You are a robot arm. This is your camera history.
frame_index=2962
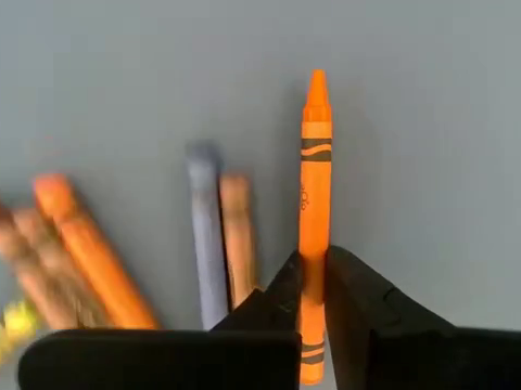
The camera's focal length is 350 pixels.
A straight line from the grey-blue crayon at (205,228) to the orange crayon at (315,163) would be 3.7 centimeters long.
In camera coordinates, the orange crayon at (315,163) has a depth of 9.3 centimeters.
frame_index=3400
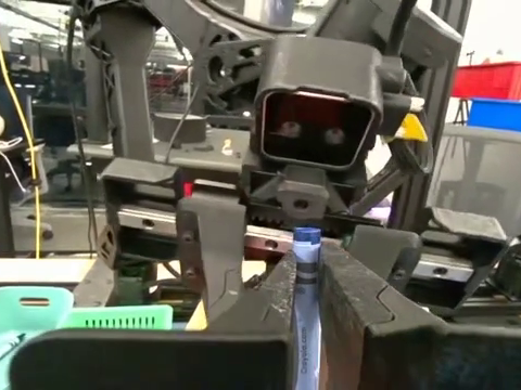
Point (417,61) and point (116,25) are 33.8 centimeters apart.
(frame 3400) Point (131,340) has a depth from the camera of 3.6 centimeters.
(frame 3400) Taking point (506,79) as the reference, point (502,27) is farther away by 43.9 centimeters.
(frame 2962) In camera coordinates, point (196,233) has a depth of 10.3 centimeters.
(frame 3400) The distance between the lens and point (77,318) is 37.8 centimeters.
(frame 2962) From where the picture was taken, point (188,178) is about 10.2 centimeters away.
